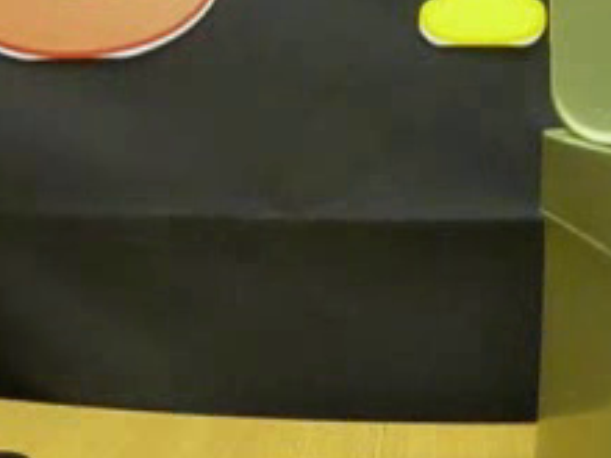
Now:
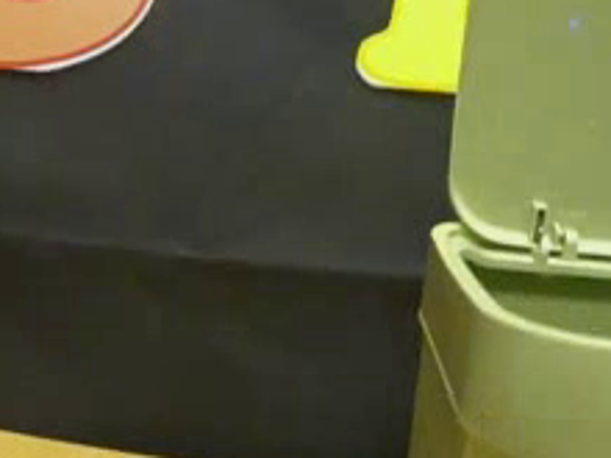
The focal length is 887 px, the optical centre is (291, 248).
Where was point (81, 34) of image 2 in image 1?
[157, 19]
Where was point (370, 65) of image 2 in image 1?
[433, 26]
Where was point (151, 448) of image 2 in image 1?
[260, 417]
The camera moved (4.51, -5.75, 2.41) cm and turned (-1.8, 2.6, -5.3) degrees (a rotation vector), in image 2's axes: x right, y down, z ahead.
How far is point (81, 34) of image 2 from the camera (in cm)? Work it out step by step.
Match in image 1: (157, 19)
Lens distortion: too large to triangulate
Depth ≈ 70.1 cm
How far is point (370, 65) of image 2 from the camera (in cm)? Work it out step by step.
Match in image 1: (433, 26)
Lens distortion: too large to triangulate
Depth ≈ 70.5 cm
